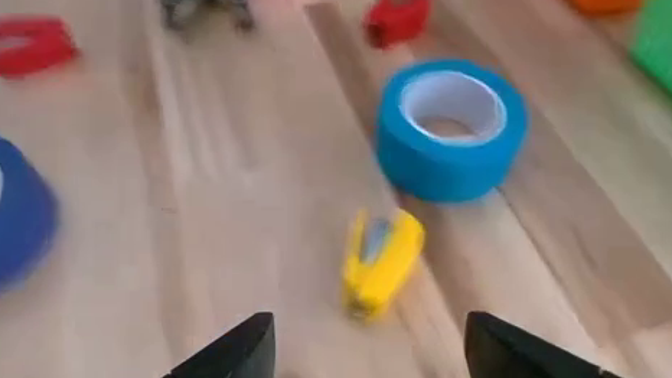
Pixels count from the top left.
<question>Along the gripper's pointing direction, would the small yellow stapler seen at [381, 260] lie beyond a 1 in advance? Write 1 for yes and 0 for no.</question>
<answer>1</answer>
